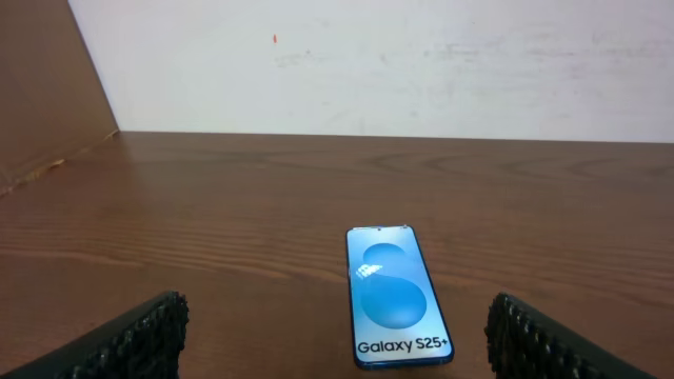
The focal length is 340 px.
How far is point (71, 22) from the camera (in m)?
0.575
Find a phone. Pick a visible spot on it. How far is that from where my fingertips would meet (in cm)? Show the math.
Where the fingertips would meet: at (336, 311), depth ≈ 9.5 cm
Phone: at (398, 327), depth ≈ 27.0 cm
Forward = object depth - fingertip depth = 27.0 - 9.5 = 17.5 cm
Right of the fingertips ≈ 4.8 cm
Down from the fingertips ≈ 7.5 cm
Total distance = sqrt(forward^2 + right^2 + down^2) = sqrt(17.5^2 + 4.8^2 + 7.5^2) = 19.6 cm
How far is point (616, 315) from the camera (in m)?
0.281
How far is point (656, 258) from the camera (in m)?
0.334
